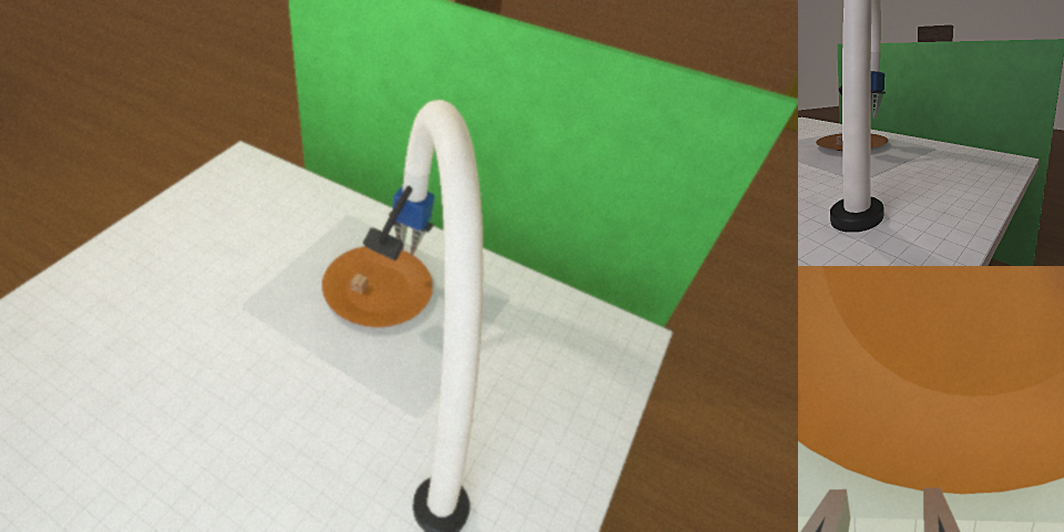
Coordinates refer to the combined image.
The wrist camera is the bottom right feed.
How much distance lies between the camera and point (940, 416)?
0.208 meters

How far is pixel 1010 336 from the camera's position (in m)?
0.193

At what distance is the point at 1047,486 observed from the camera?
248 millimetres

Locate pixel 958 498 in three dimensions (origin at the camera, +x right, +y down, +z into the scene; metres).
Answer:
(0.016, 0.057, 0.248)

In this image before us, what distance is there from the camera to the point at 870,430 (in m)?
0.203

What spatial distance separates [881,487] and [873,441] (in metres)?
0.045

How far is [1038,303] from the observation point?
0.610 ft

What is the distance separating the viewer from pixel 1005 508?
0.837ft

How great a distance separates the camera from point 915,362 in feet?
0.644

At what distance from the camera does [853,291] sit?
0.177 meters

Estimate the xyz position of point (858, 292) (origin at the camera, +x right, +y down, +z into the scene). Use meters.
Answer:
(-0.030, -0.044, 0.178)
